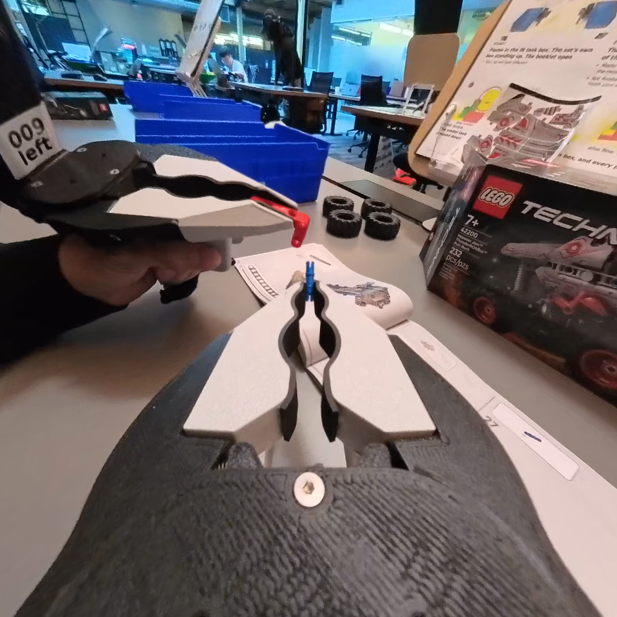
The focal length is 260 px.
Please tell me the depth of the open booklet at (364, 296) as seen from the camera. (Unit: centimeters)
The depth is 25.5cm.

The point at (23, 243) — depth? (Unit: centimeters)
I'd say 19.0cm.

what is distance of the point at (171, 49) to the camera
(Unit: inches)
The camera is 188.6in from the point at (171, 49).

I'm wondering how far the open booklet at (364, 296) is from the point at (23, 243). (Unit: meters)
~0.272m

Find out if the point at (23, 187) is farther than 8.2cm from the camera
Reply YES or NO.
YES

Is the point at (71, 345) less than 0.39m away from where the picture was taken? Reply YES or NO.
YES

